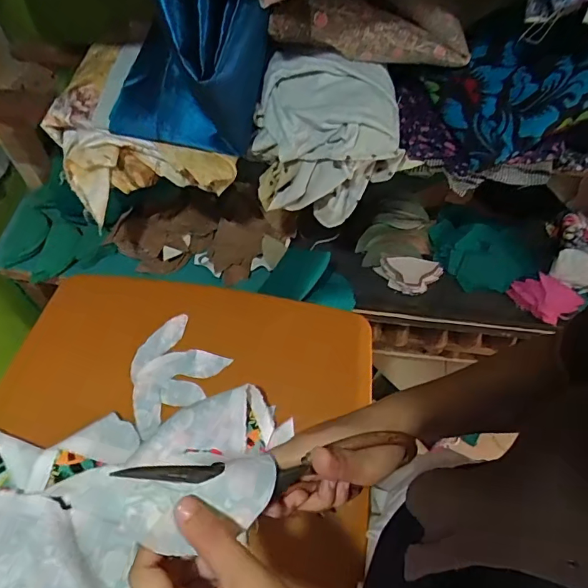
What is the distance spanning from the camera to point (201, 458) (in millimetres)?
535

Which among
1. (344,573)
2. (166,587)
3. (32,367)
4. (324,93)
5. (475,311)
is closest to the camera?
(166,587)

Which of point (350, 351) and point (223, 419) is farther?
point (350, 351)

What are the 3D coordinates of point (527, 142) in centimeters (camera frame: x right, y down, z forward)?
(27.8, -18.2, 55.0)

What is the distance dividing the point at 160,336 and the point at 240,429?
0.184 metres

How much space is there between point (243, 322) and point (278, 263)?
19.9 centimetres

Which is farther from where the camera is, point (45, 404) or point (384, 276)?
point (384, 276)

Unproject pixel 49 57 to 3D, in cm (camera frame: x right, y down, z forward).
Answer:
(-41.1, -39.8, 77.3)

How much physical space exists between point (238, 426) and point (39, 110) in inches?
23.22

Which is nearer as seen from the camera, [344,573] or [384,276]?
[344,573]

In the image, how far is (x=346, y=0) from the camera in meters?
0.510

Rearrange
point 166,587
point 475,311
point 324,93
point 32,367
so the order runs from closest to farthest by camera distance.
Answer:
point 166,587
point 324,93
point 32,367
point 475,311

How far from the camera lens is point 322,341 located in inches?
25.53

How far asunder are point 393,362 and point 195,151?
90.5cm

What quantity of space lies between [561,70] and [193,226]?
0.606m

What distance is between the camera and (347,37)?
55.2 centimetres

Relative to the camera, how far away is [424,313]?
78.6cm

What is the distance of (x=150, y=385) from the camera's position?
0.601 meters

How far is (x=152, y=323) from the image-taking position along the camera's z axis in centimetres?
64.9

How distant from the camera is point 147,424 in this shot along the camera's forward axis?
1.862ft

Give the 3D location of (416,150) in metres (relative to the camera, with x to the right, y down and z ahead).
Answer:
(0.159, -0.187, 0.600)

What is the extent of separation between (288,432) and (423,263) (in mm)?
392

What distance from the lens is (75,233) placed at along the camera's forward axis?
83.0 cm
